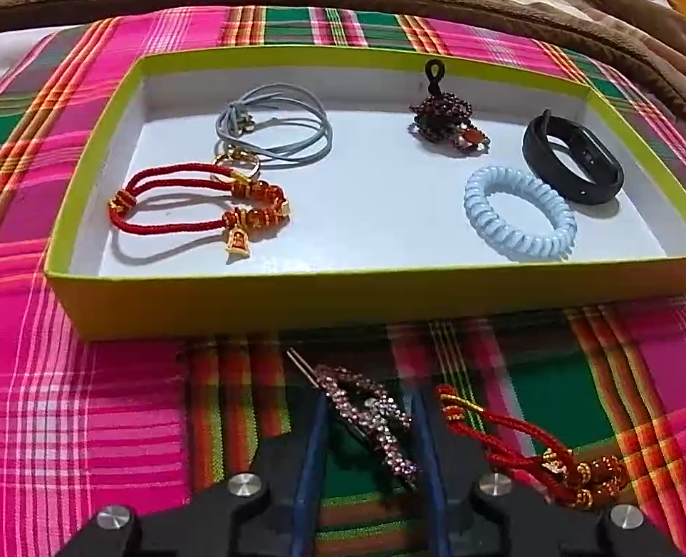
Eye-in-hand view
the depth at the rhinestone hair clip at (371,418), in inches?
Roughly 4.7in.
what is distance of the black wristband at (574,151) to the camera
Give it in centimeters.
Roughly 22.6cm.
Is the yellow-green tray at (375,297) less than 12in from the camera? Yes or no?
Yes.
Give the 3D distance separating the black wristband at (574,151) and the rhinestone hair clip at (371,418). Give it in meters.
Roughly 0.203m.
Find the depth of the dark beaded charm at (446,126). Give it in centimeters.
Roughly 20.5cm.
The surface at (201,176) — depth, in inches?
Roughly 7.0in.
